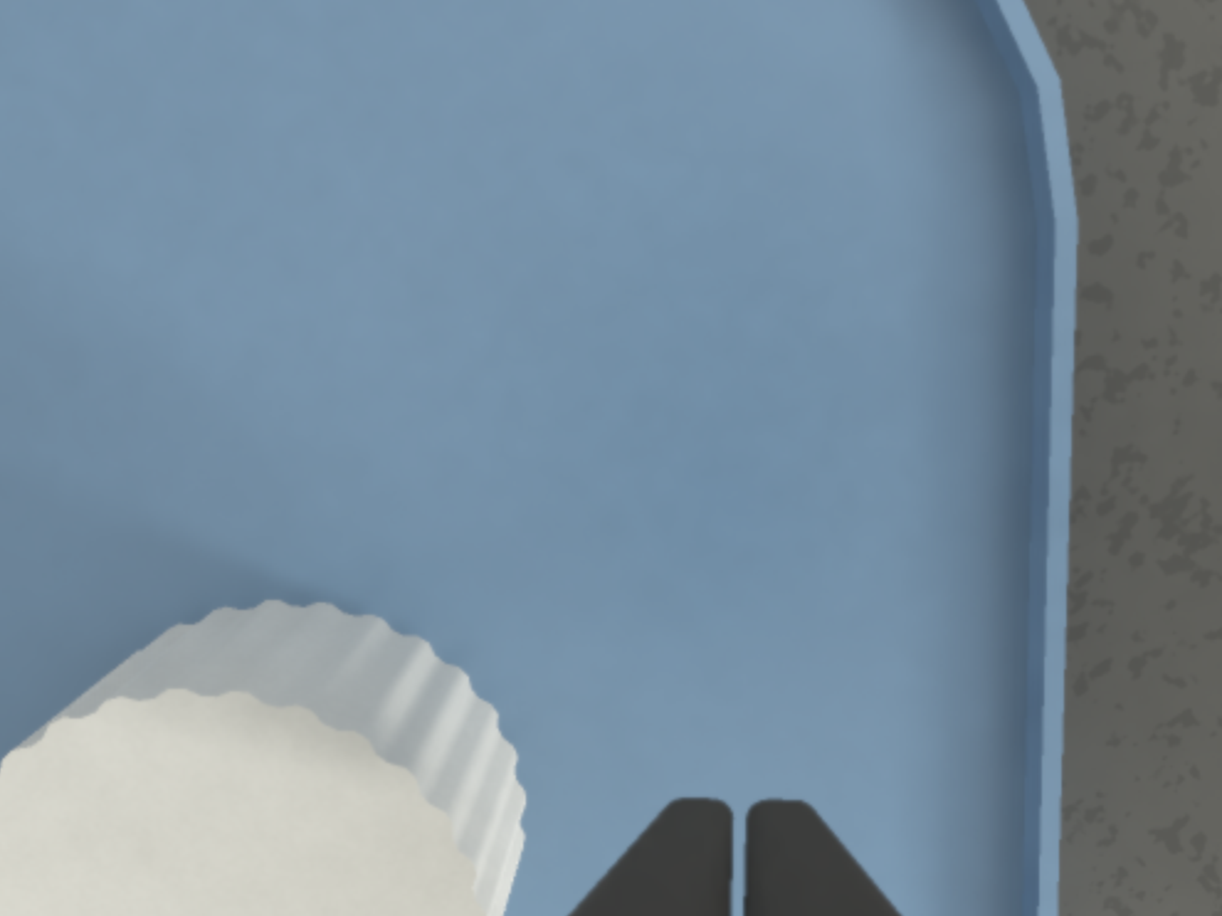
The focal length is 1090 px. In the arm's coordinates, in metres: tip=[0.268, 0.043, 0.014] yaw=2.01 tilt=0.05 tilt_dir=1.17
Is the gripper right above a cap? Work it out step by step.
Cap: pixel (240, 867)
Spot straight below the gripper: (732, 703)
Offset right in the image: about -0.051 m
Offset up in the image: about -0.006 m
Image right, in the arm's axes = (cos(yaw), sin(yaw)) = (cos(2.01), sin(2.01)) = (-0.425, 0.905)
Image up, in the arm's axes = (-sin(yaw), cos(yaw)) = (-0.905, -0.425)
Move = offset right * image right + offset up * image up = -0.051 * (-0.425, 0.905) + (-0.006) * (-0.905, -0.425) = (0.027, -0.044) m
New position = tip + move = (0.268, 0.043) + (0.027, -0.044) = (0.295, -0.001) m
Distance to move = sqrt(0.027^2 + (-0.044)^2) = 0.052 m
Lined up (within 0.02 m)? 0.052 >= 0.02, so no
